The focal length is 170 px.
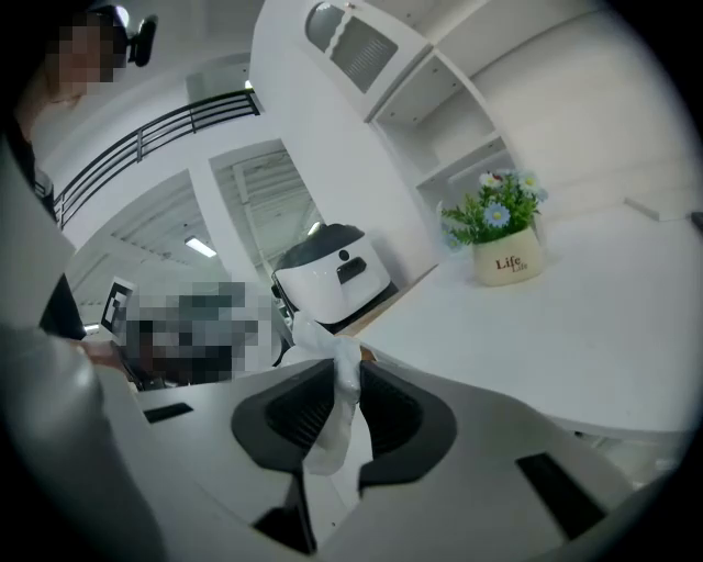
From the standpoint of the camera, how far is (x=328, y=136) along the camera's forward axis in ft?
2.911

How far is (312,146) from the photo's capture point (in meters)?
1.076

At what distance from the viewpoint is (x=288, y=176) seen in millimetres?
2473

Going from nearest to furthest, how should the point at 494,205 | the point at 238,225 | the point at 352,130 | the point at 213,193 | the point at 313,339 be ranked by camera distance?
the point at 313,339 < the point at 494,205 < the point at 352,130 < the point at 213,193 < the point at 238,225

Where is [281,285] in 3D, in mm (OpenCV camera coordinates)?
(-371, 39, 842)

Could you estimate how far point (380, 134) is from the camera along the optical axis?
0.405 m

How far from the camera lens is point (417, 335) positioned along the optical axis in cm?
24.1

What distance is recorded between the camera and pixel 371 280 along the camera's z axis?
82.4 centimetres

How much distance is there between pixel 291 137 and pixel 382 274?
153.8 cm

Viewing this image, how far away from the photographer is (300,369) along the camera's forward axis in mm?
87

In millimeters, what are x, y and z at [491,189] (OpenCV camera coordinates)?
(213, -136, 189)

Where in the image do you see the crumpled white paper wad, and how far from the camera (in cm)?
(346,380), 9.6 cm

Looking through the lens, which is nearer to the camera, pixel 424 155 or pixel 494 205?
pixel 494 205

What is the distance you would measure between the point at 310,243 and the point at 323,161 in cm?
78.7

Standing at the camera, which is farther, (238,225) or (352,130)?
(238,225)

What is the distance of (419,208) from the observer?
45.3 cm

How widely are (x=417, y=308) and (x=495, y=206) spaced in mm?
223

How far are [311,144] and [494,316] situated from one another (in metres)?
1.501
